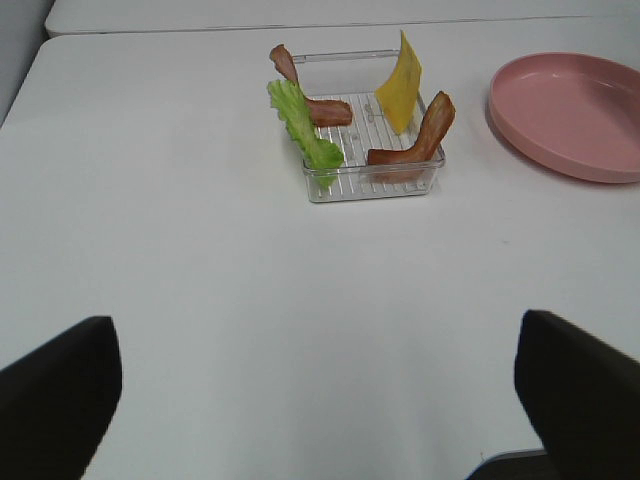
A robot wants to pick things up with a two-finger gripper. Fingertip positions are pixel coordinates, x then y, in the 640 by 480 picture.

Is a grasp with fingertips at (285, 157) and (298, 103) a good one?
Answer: No

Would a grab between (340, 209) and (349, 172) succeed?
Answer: Yes

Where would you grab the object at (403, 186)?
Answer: [[344, 199], [368, 140]]

